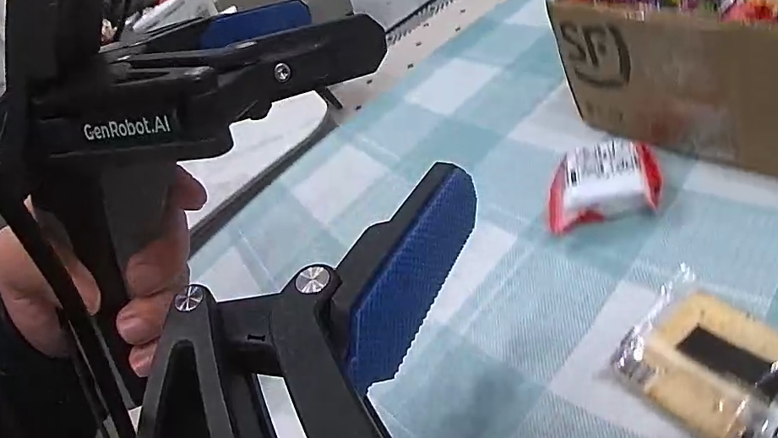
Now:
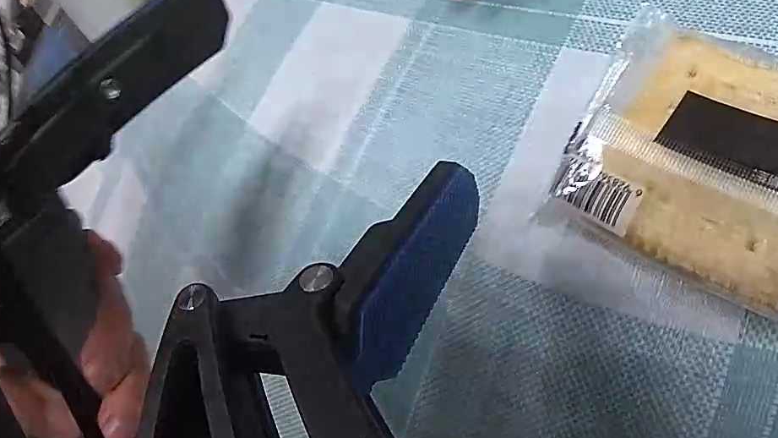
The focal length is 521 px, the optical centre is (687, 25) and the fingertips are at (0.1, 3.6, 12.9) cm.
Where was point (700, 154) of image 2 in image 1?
[697, 358]
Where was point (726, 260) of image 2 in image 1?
[698, 414]
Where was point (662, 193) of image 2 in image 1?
[672, 374]
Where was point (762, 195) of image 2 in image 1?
[725, 384]
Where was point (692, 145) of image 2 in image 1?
[693, 352]
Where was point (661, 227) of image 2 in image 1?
[667, 392]
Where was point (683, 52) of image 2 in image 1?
[699, 300]
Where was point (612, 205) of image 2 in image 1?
[643, 376]
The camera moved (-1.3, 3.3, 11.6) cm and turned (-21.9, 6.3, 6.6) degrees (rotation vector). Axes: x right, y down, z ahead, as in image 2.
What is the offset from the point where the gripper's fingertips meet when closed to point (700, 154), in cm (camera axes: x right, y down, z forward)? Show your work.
In image 1: (697, 358)
Lens distortion: too large to triangulate
Estimated depth ≈ 13.0 cm
Right of the camera = (x - centre x) · depth / focal length = (700 - 687) · 13.0 / 521 = 0.3 cm
Down from the camera = (y - centre y) · depth / focal length = (154 - 25) · 13.0 / 521 = 3.2 cm
From the fingertips = (right, down, depth) - fingertips = (0.3, 3.2, 13.0) - (0.1, 3.6, 12.9) = (0.2, -0.4, 0.1) cm
Would the fingertips close on that exact spot? yes
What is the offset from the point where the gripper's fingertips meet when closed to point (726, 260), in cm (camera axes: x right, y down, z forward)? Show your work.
In image 1: (698, 414)
Lens distortion: too large to triangulate
Estimated depth ≈ 11.4 cm
Right of the camera ≈ 0.9 cm
Down from the camera ≈ 5.6 cm
From the fingertips = (right, down, depth) - fingertips = (0.9, 5.6, 11.4) - (0.1, 3.6, 12.9) = (0.8, 2.0, -1.5) cm
Would the fingertips close on that exact spot? maybe
